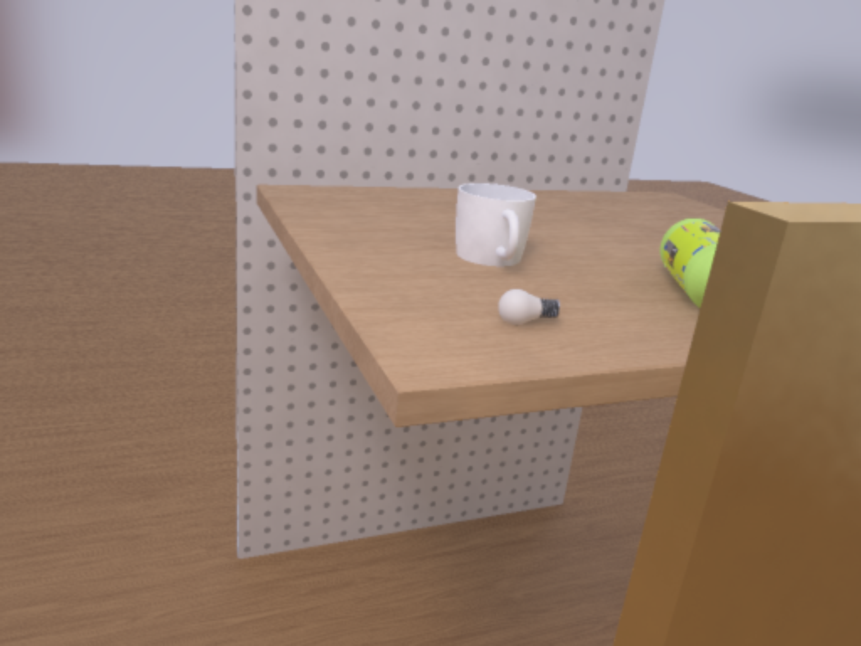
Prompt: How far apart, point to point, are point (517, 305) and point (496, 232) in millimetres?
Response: Approx. 169 millimetres.

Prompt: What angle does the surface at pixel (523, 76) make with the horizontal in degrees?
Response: Approx. 90°.

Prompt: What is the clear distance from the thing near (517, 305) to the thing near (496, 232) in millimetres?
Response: Approx. 105 millimetres.

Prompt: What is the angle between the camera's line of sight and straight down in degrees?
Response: Approx. 68°.

